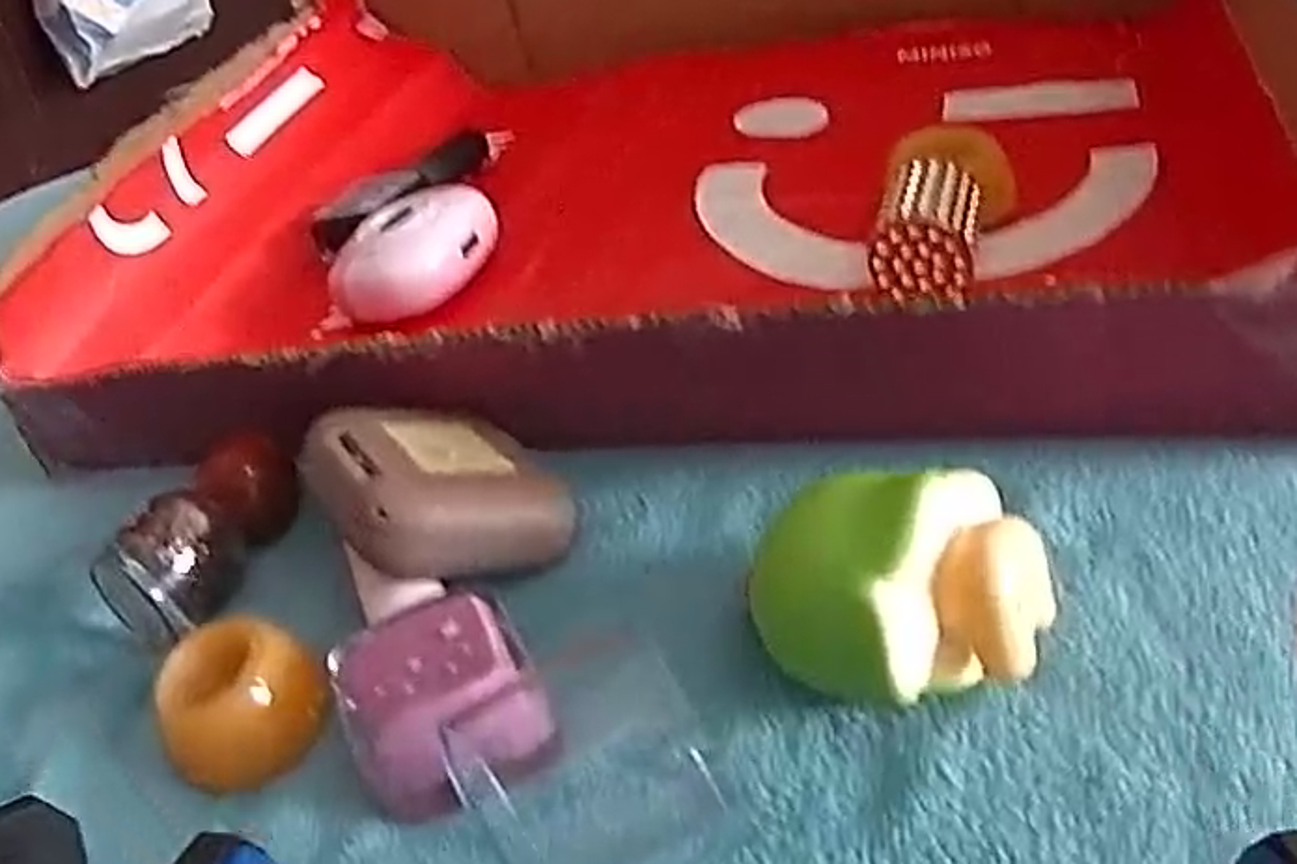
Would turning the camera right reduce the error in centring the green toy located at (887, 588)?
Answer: yes
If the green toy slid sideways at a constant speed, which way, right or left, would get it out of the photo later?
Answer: left
